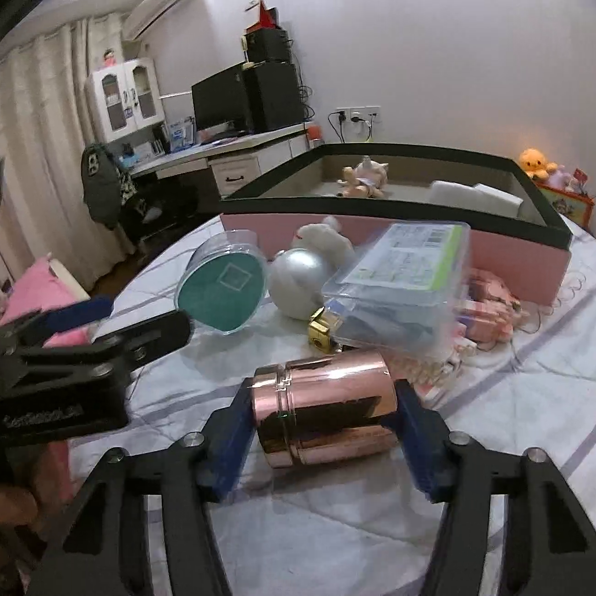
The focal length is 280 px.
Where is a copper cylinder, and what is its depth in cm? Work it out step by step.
Location: (318, 411)
Opposite edges: (255, 420), (396, 396)
Size in pixels = √((396 - 255)² + (420 - 396)²) = 143 px
True size ≈ 5.2 cm
Depth = focal length · true size / size in pixels = 280 · 5.2 / 143 = 10.2 cm
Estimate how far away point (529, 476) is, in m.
0.053
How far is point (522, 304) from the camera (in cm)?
16.5
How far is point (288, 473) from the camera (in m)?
0.110
